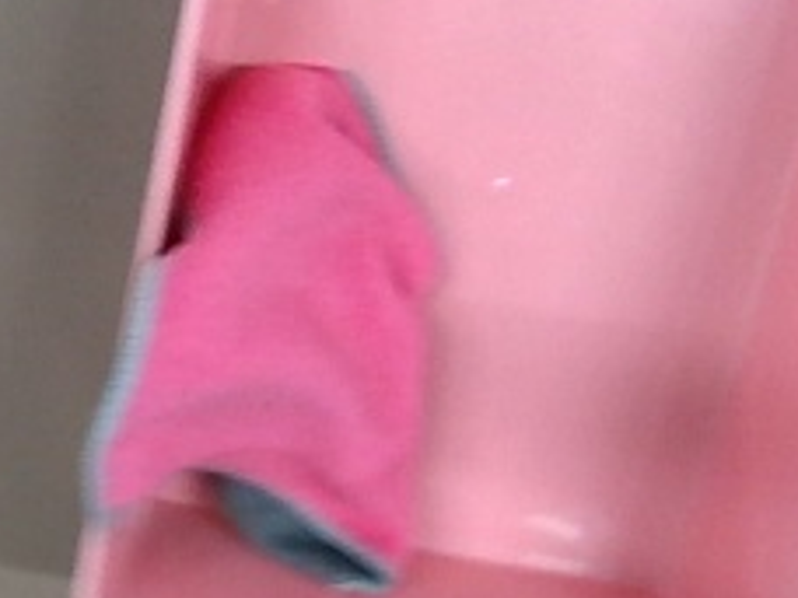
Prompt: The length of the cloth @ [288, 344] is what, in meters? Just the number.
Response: 0.187

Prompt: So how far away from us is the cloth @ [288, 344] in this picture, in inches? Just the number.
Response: 17.6

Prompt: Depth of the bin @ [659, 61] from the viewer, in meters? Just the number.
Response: 0.502

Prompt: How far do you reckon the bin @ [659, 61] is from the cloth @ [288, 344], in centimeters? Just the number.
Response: 18.2

